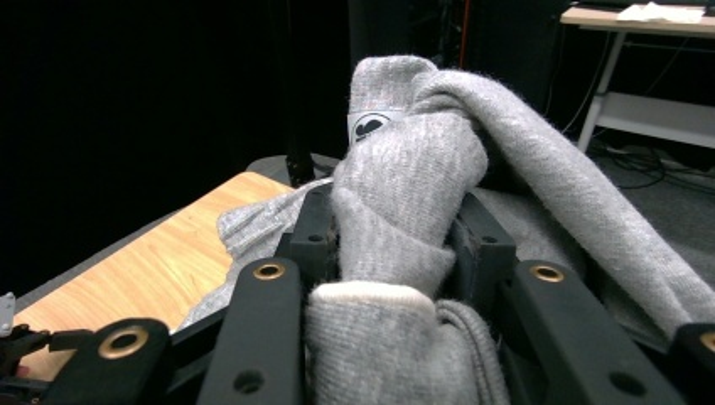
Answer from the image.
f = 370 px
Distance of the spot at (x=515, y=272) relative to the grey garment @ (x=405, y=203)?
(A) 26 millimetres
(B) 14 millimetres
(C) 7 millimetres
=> A
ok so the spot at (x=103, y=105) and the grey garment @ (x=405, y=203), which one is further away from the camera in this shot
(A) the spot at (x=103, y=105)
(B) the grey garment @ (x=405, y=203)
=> A
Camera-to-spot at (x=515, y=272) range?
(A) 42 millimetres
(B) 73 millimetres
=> B
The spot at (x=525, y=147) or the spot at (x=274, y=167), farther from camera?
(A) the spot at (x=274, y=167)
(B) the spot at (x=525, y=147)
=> A
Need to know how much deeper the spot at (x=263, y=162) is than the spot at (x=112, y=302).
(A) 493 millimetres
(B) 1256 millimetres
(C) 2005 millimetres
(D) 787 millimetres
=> B
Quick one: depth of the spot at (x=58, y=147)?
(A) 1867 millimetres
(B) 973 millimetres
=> B
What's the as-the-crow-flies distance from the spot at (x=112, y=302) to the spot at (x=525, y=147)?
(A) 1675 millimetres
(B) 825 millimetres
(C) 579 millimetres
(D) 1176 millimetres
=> C
